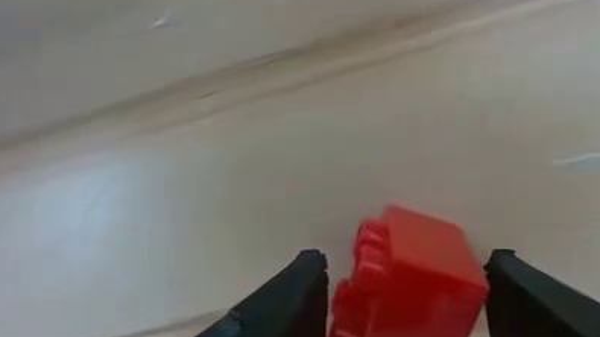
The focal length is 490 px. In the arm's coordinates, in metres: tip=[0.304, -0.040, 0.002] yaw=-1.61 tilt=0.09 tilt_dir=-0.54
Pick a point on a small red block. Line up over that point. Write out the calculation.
Small red block: at (404, 308)
Spot straight below the gripper: (408, 270)
Gap right in the image ≈ -0.003 m
Gap up in the image ≈ 0.001 m
Image right, in the arm's axes = (cos(yaw), sin(yaw)) = (cos(-1.61), sin(-1.61)) = (-0.039, -0.999)
Image up, in the arm's axes = (-sin(yaw), cos(yaw)) = (0.999, -0.039)
Move = gap right × image right + gap up × image up = -0.003 × (-0.039, -0.999) + 0.001 × (0.999, -0.039) = (0.001, 0.003) m
Goal = tip + move = (0.304, -0.040) + (0.001, 0.003) = (0.305, -0.037) m
Length of the move = √(0.001² + 0.003²) = 0.003 m
Lined up already (within 0.02 m)? 0.003 < 0.02, so yes
